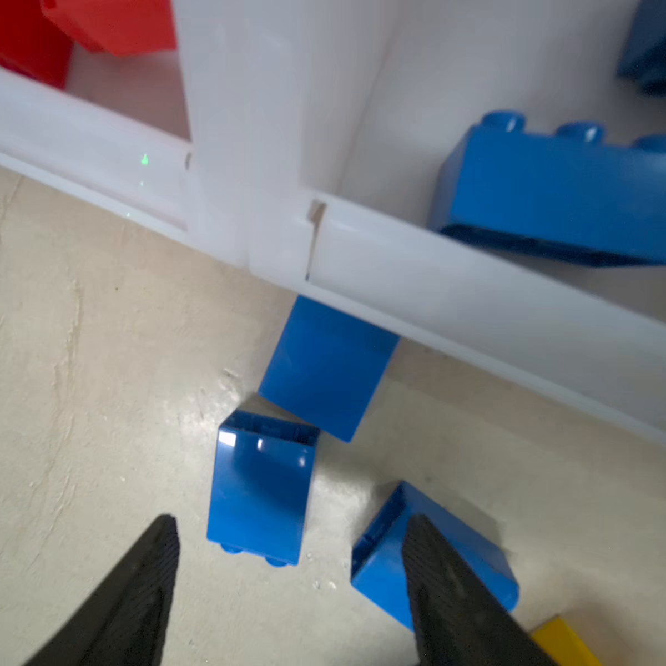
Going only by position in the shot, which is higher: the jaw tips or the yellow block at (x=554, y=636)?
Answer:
the jaw tips
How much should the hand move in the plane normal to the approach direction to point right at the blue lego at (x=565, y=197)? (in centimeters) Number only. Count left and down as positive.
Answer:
[-6, -7]
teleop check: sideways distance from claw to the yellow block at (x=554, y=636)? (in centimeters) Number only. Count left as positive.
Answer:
-9
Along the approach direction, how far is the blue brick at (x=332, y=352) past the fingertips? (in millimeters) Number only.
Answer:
37
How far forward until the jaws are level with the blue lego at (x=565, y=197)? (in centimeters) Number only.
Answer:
2
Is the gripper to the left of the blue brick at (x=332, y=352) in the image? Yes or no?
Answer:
yes
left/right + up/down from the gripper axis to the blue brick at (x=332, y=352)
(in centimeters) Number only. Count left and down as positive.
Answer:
[-1, -3]
